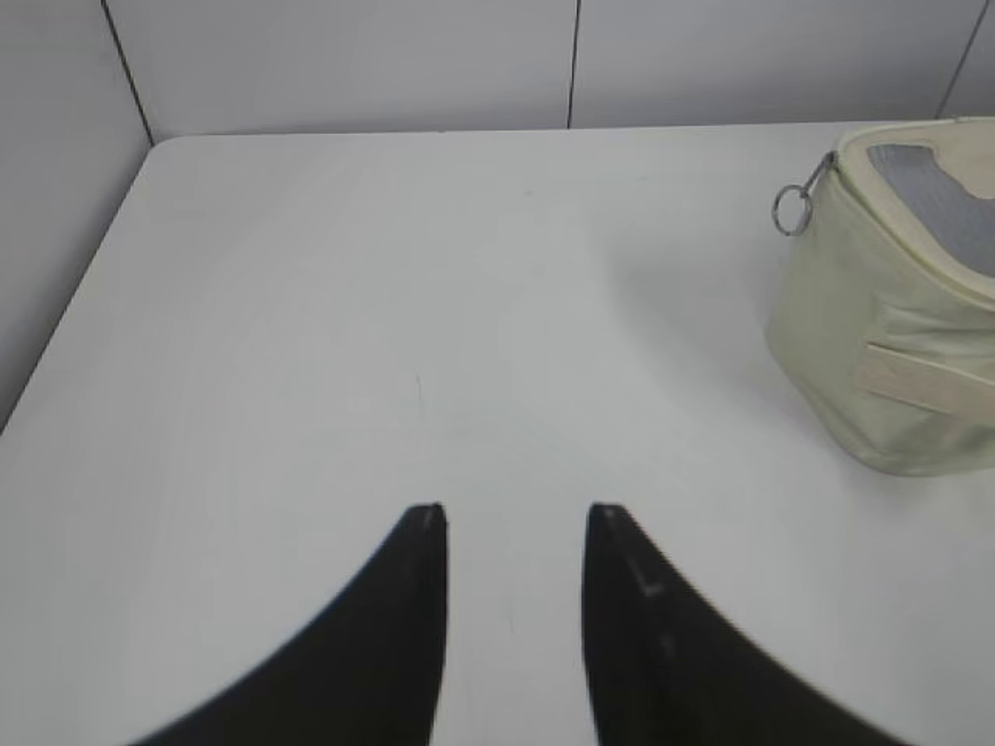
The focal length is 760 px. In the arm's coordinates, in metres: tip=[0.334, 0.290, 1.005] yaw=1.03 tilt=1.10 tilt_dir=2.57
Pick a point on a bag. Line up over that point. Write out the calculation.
Bag: pixel (893, 313)
Where the gripper would land: below the picture
Gap right in the picture ≈ 0.196 m
Gap up in the picture ≈ 0.212 m
Picture right, in the arm's axes = (cos(yaw), sin(yaw)) = (cos(1.03), sin(1.03)) = (0.515, 0.857)
Picture up, in the arm's axes = (-sin(yaw), cos(yaw)) = (-0.857, 0.515)
Move = gap right × picture right + gap up × picture up = 0.196 × (0.515, 0.857) + 0.212 × (-0.857, 0.515) = (-0.081, 0.277) m
Target = tip + move = (0.334, 0.290) + (-0.081, 0.277) = (0.253, 0.567) m
Length of the move = √((-0.081)² + 0.277²) = 0.289 m
Lined up already (within 0.02 m)? 0.289 ≥ 0.02, so no
